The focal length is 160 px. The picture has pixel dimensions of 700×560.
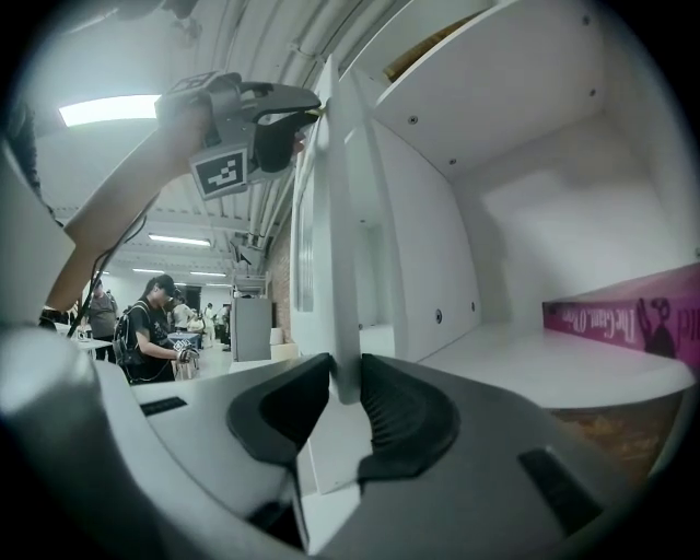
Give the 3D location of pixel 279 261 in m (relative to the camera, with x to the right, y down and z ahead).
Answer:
(-0.954, -0.186, 2.200)

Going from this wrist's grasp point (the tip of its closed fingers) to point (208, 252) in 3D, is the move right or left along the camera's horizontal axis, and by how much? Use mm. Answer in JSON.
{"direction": "left", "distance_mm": 3214}

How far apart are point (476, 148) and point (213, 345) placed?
5.518m

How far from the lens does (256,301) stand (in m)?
2.119

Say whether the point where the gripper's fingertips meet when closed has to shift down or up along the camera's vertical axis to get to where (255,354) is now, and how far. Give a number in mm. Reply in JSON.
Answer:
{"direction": "down", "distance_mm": 1020}

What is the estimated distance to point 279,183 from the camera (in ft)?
4.640

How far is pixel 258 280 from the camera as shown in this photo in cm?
307.9

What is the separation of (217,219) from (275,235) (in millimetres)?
1081

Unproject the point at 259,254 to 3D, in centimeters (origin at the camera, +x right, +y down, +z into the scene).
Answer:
(-192.7, -46.0, 335.4)

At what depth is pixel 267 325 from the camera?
2126mm

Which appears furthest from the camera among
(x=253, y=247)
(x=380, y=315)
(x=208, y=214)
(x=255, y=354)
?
(x=253, y=247)

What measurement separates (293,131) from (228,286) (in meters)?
4.744

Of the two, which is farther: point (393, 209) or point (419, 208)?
point (419, 208)

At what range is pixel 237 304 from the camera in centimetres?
196.9

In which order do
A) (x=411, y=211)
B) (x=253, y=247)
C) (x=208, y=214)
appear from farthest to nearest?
(x=253, y=247)
(x=208, y=214)
(x=411, y=211)

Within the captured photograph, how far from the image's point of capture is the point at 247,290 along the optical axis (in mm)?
3089

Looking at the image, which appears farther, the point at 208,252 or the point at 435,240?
the point at 208,252

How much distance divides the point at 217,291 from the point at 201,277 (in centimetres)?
54.7

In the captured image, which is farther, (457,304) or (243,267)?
(243,267)

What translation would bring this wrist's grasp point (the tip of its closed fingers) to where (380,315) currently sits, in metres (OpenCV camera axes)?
(0.099, 0.063, 0.359)

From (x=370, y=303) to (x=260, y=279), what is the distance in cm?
318.1

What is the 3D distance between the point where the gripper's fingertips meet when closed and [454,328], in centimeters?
14.1

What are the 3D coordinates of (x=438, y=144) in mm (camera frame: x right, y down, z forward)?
(154, -223, 219)

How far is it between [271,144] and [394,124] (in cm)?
17.5

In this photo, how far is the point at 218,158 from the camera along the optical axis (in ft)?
0.334

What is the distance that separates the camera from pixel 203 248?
3024 millimetres

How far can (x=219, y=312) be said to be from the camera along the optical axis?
11.890 ft
